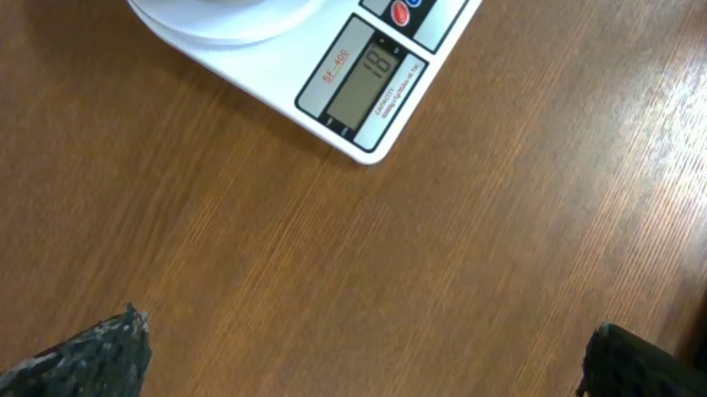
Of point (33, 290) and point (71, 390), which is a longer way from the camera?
point (33, 290)
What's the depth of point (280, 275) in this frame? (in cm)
28.9
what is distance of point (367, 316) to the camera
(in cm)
28.6
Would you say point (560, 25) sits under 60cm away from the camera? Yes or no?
yes
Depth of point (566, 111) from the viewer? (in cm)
29.3
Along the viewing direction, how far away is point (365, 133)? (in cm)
27.8
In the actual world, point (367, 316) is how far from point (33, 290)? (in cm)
20.2
